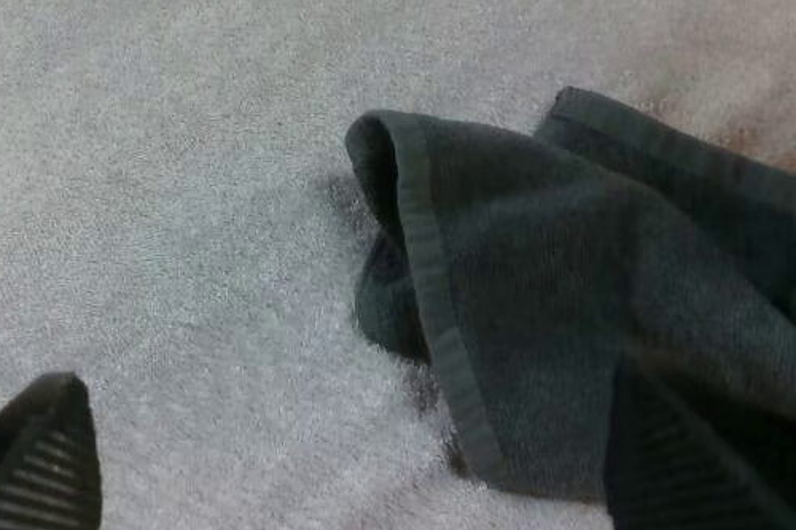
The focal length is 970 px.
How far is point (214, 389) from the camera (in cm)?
40.3
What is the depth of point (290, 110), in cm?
48.2
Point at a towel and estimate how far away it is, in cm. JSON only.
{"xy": [578, 245], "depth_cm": 38.6}
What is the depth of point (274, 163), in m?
0.464
